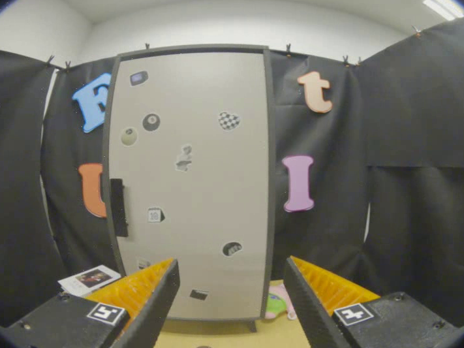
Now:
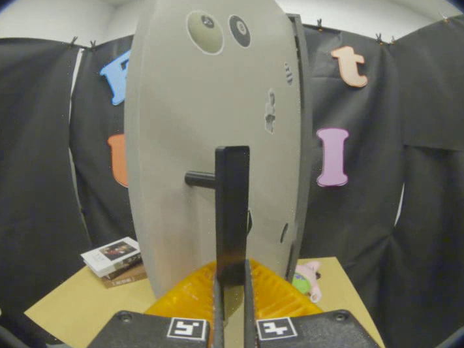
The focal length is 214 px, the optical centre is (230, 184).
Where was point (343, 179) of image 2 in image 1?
[309, 203]
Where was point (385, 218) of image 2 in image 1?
[353, 236]
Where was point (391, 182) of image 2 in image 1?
[358, 202]
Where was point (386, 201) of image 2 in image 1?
[354, 220]
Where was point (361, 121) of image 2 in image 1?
[326, 146]
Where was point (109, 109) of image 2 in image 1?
[80, 136]
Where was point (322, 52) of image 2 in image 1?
[288, 79]
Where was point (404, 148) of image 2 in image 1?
[368, 169]
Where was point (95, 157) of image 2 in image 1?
[66, 185]
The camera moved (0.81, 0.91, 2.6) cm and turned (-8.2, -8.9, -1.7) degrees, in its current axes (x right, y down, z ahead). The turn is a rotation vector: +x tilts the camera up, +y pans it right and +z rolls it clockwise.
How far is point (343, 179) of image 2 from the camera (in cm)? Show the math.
Same point in image 1: (309, 203)
Lens distortion: too large to triangulate
Depth by eye ≈ 94.5 cm
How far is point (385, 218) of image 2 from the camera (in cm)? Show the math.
Same point in image 1: (353, 236)
Lens distortion: too large to triangulate
Depth by eye ≈ 95.2 cm
